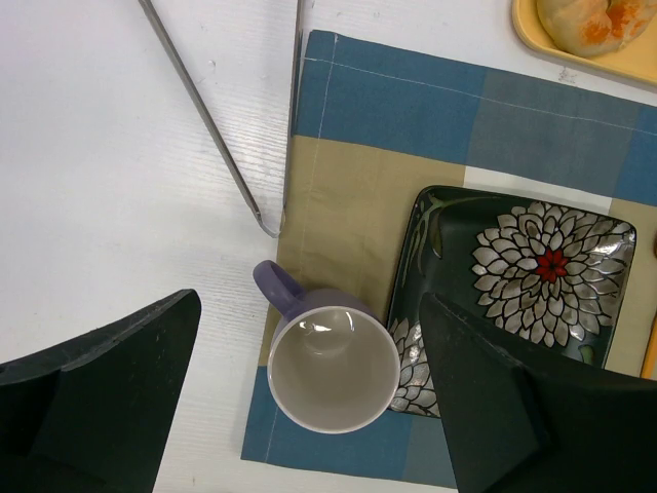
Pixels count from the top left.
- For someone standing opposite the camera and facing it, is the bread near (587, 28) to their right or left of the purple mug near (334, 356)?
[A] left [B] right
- [A]
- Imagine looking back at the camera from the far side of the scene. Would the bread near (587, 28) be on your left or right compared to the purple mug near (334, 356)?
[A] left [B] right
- [A]
